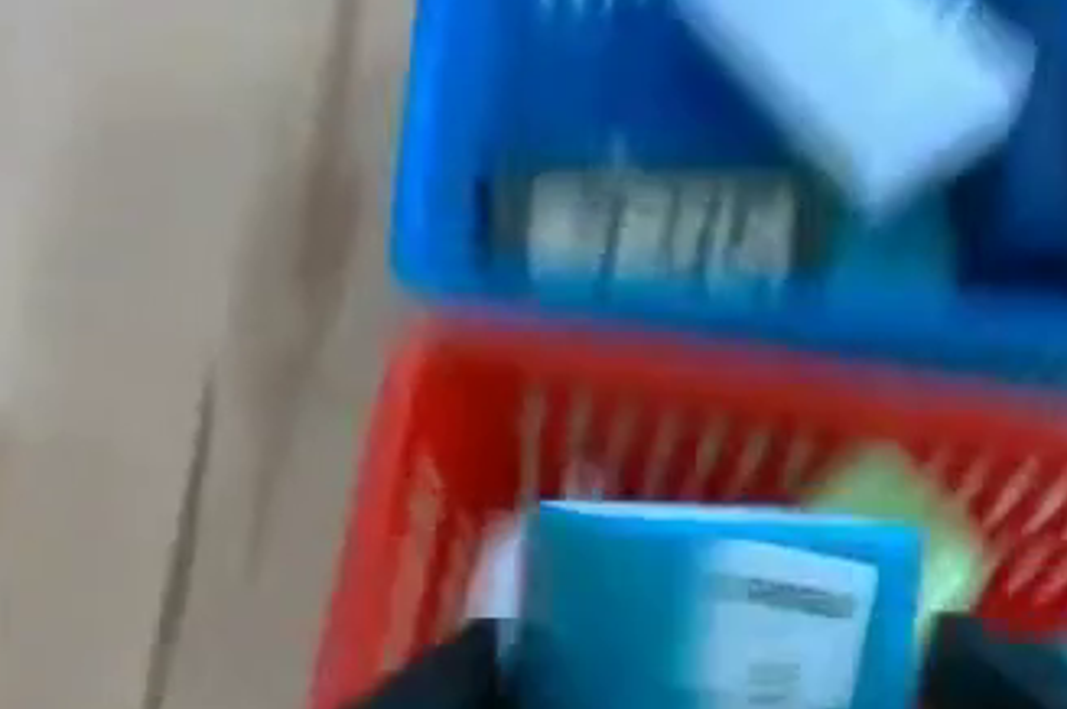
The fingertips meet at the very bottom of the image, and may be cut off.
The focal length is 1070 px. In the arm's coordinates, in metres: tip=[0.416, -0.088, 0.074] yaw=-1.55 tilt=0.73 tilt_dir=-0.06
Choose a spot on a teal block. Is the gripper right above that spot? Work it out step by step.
Teal block: at (717, 687)
Spot straight below the gripper: (740, 674)
Offset right in the picture ≈ -0.005 m
Offset up in the picture ≈ -0.006 m
Picture right, in the arm's axes = (cos(yaw), sin(yaw)) = (cos(-1.55), sin(-1.55)) = (0.021, -1.000)
Picture up, in the arm's axes = (-sin(yaw), cos(yaw)) = (1.000, 0.021)
Move = offset right · picture right + offset up · picture up = -0.005 · (0.021, -1.000) + (-0.006) · (1.000, 0.021) = (-0.006, 0.005) m
Target = tip + move = (0.416, -0.088) + (-0.006, 0.005) = (0.410, -0.083) m
Distance to move = √((-0.006)² + 0.005²) = 0.008 m
Lined up (within 0.02 m)? 0.008 < 0.02, so yes
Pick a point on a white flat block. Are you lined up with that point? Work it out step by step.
White flat block: at (857, 50)
Spot straight below the gripper: (740, 674)
Offset right in the picture ≈ 0.030 m
Offset up in the picture ≈ 0.117 m
Picture right, in the arm's axes = (cos(yaw), sin(yaw)) = (cos(-1.55), sin(-1.55)) = (0.021, -1.000)
Picture up, in the arm's axes = (-sin(yaw), cos(yaw)) = (1.000, 0.021)
Move = offset right · picture right + offset up · picture up = 0.030 · (0.021, -1.000) + 0.117 · (1.000, 0.021) = (0.118, -0.028) m
Target = tip + move = (0.416, -0.088) + (0.118, -0.028) = (0.534, -0.116) m
Distance to move = √(0.118² + (-0.028)²) = 0.121 m
Lined up (within 0.02 m)? 0.121 ≥ 0.02, so no
